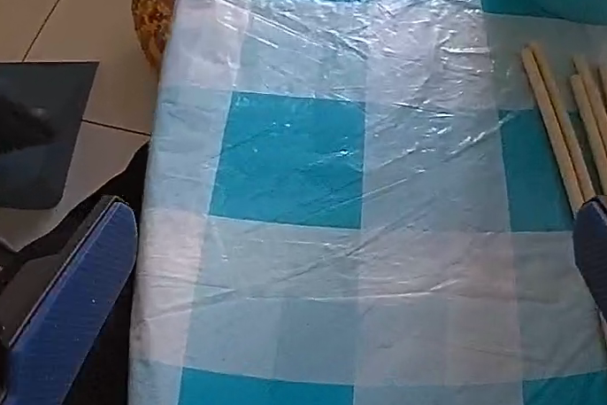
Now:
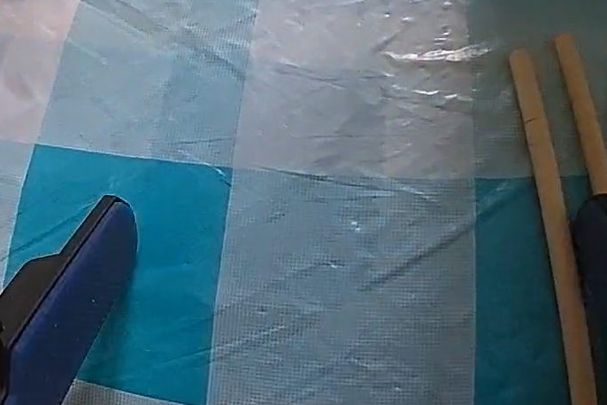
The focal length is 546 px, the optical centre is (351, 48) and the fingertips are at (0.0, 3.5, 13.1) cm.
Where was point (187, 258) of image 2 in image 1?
[343, 148]
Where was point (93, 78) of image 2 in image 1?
[268, 54]
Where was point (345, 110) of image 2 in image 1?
[425, 75]
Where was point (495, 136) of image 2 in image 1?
[506, 90]
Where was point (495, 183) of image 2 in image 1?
[508, 112]
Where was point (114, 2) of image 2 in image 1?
[275, 13]
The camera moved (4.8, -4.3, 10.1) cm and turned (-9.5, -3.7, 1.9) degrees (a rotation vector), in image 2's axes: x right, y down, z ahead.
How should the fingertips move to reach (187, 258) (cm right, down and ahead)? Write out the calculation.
In image 1: (343, 148)
Lens distortion: significant, but it mostly cancels in the depth
Corrected for the turn = (343, 148) rotated by (9.5, 3.7, -1.9) degrees = (380, 56)
Shift in y = 56 - 258 = -202 px
Pixels from centre = 56 - 48 = 8 px
Depth = (focal length · move down - pixels from centre · move ahead) / shift = (546 · (-4.3) - 8 · 10.1) / (-202) = (-2347.8 - 80.8) / (-202) = -2428.6 / (-202) = 12.0 cm
Right of the camera ≈ -3.9 cm
Down from the camera ≈ 5.0 cm
Offset = (right, down, depth) - fingertips = (-3.9, 5.0, 12.0) - (0.0, 3.5, 13.1) = (-3.9, 1.5, -1.1) cm
If I closed now, would that point be between the fingertips? maybe
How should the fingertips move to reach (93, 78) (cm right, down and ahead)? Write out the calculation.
In image 1: (268, 54)
Lens distortion: too large to triangulate
Depth ≈ 13.4 cm
Right of the camera ≈ -6.9 cm
Down from the camera ≈ 0.8 cm
Offset = (right, down, depth) - fingertips = (-6.9, 0.8, 13.4) - (0.0, 3.5, 13.1) = (-6.9, -2.7, 0.3) cm
If I closed now, would that point be between the fingertips? no
